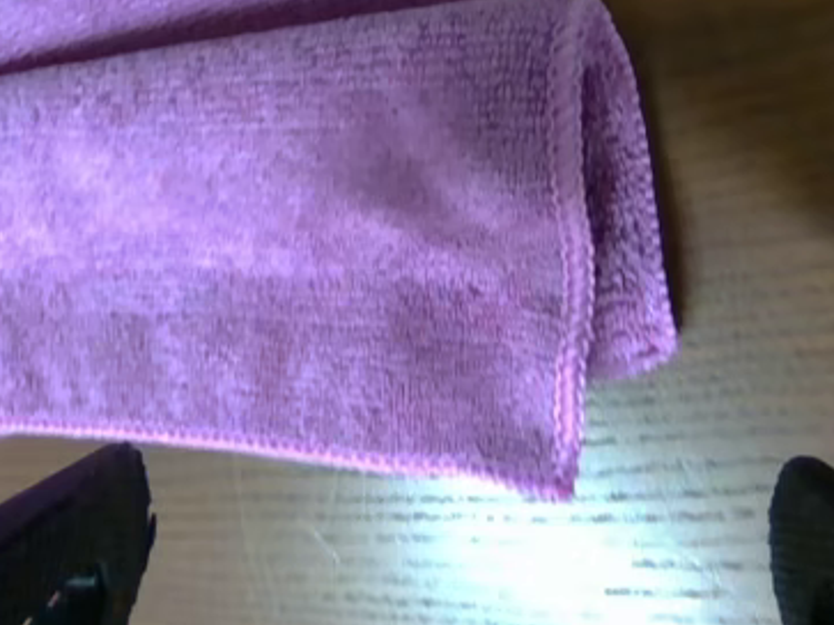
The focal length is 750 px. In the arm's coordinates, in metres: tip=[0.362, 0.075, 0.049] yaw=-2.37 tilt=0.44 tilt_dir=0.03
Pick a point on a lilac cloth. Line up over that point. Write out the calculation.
Lilac cloth: pixel (269, 237)
Where the gripper would land: (527, 408)
Gap right in the picture ≈ -0.053 m
Gap up in the picture ≈ 0.028 m
Picture right, in the arm's axes = (cos(yaw), sin(yaw)) = (cos(-2.37), sin(-2.37)) = (-0.717, -0.697)
Picture up, in the arm's axes = (-sin(yaw), cos(yaw)) = (0.697, -0.717)
Move = gap right × picture right + gap up × picture up = -0.053 × (-0.717, -0.697) + 0.028 × (0.697, -0.717) = (0.058, 0.017) m
Target = tip + move = (0.362, 0.075) + (0.058, 0.017) = (0.420, 0.092) m
Length of the move = √(0.058² + 0.017²) = 0.060 m
Lined up already (within 0.02 m)? 0.060 ≥ 0.02, so no
